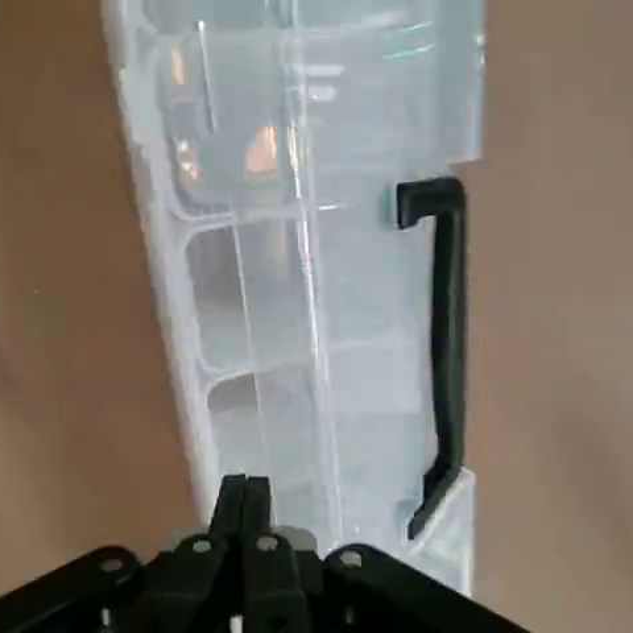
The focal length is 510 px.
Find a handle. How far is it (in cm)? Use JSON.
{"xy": [451, 331], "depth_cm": 24.7}
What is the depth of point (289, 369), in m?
0.293
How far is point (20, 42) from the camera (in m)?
0.218
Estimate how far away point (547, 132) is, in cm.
33.2
